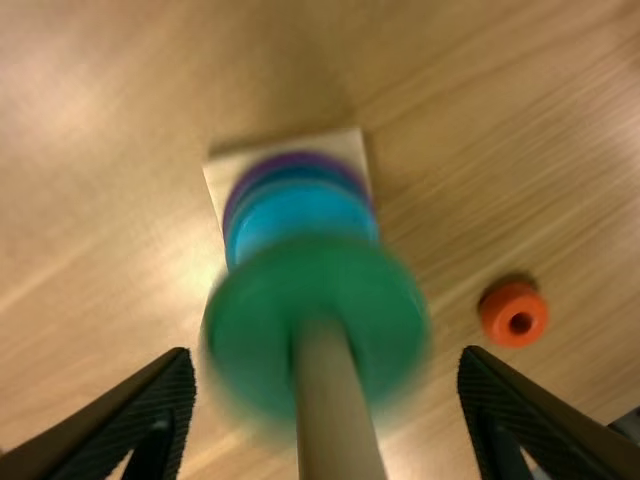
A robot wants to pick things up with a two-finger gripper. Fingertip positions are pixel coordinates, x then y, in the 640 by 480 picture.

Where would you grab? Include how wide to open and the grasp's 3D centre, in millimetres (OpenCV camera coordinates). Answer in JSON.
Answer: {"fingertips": [[474, 344], [540, 274]], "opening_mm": 65, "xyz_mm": [125, 49, 265]}

